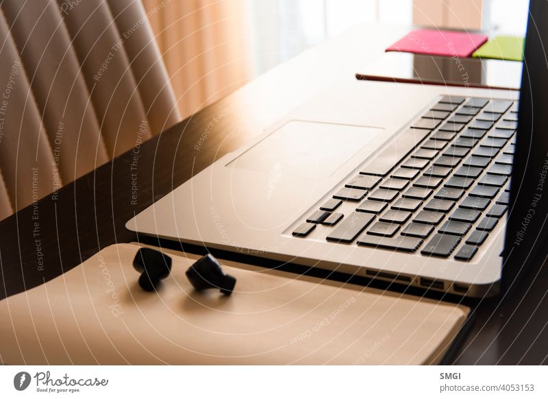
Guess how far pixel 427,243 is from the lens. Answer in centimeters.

61.3

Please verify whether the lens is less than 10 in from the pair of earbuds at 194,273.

No.

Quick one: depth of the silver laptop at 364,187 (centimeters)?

68.1

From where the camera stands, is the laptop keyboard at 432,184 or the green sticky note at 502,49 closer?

laptop keyboard

